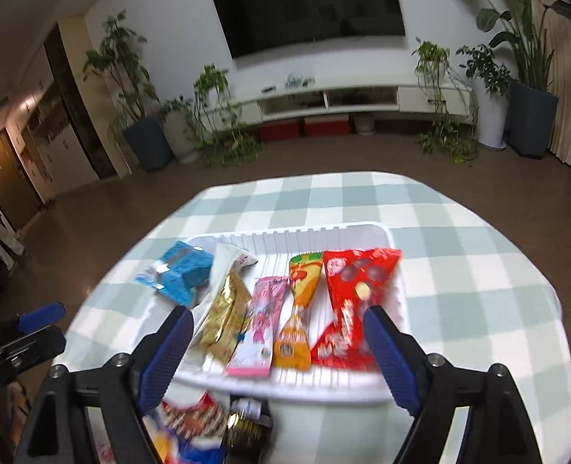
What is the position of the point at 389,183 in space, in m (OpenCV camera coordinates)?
(0.175, -0.082, 0.395)

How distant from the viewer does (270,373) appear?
0.649 ft

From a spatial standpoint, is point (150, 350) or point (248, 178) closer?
point (150, 350)

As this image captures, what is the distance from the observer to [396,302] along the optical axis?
0.19m

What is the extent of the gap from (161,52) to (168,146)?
975 mm

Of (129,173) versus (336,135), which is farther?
(129,173)

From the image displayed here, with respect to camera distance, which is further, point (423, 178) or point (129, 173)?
point (129, 173)

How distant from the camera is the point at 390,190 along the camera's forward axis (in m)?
0.38

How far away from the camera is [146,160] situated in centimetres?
218.0

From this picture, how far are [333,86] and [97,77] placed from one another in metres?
2.69

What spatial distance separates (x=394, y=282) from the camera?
0.20 m

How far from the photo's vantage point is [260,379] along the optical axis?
7.53 inches

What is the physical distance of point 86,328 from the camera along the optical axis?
278 mm

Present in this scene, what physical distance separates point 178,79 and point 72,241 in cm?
181.5

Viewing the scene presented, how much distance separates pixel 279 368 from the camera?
202mm

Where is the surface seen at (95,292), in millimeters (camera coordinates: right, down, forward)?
(-333, 103, 341)

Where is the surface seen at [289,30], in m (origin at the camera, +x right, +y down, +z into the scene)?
(0.045, -1.542, 1.469)

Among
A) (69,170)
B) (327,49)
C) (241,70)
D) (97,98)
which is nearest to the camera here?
(327,49)

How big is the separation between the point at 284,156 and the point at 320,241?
4.945 ft

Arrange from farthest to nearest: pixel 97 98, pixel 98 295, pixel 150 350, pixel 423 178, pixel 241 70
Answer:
pixel 97 98
pixel 241 70
pixel 423 178
pixel 98 295
pixel 150 350

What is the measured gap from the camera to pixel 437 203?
1.101 feet

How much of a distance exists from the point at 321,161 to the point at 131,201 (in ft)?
5.32
